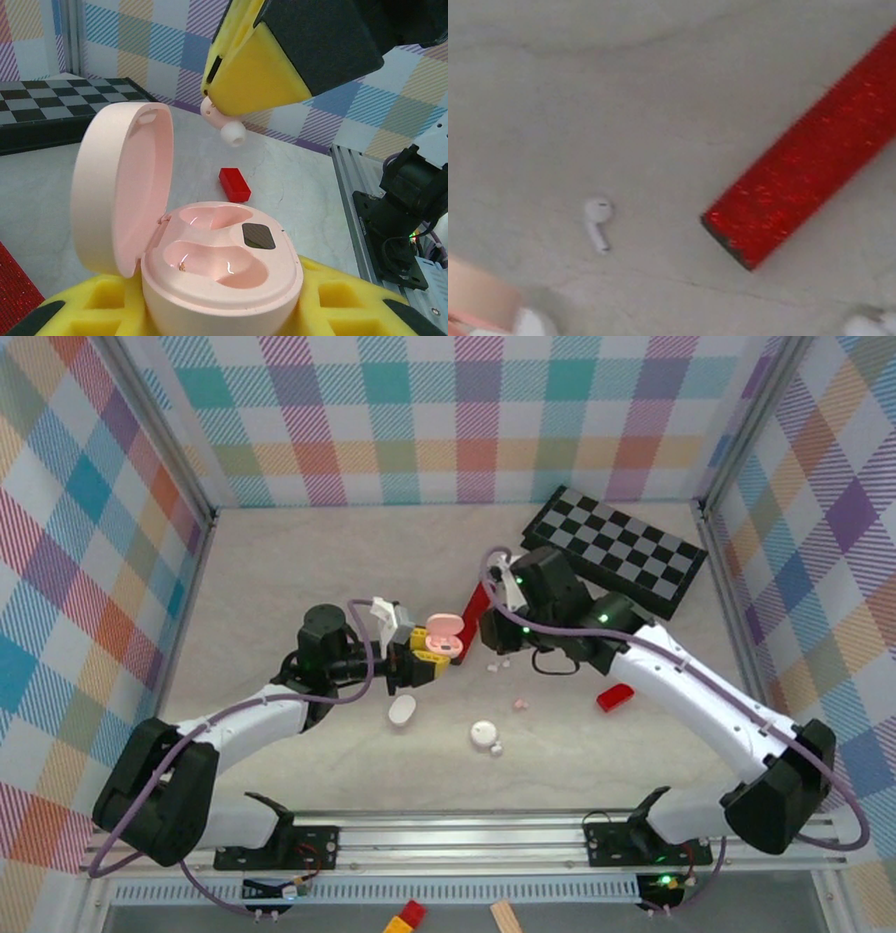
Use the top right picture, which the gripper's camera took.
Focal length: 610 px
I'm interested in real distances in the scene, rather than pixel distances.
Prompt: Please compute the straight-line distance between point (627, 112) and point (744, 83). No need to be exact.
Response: 0.07 metres

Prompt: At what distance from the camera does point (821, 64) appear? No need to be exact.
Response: 0.35 metres

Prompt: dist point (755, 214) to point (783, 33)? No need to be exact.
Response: 0.12 metres

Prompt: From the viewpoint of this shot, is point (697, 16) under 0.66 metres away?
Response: yep

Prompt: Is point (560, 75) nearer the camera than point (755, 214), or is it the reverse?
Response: point (755, 214)

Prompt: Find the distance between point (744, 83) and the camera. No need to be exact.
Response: 0.36 metres

